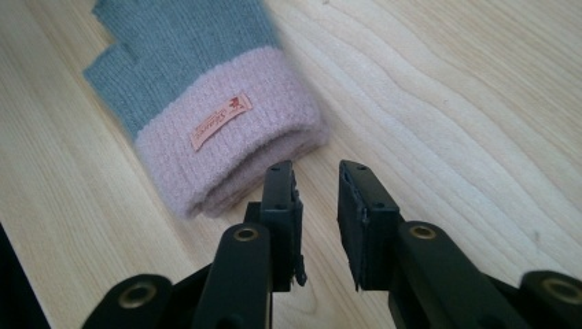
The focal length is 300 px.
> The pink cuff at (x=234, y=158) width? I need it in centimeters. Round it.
about 8 cm
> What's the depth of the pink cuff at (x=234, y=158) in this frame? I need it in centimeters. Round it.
about 12 cm
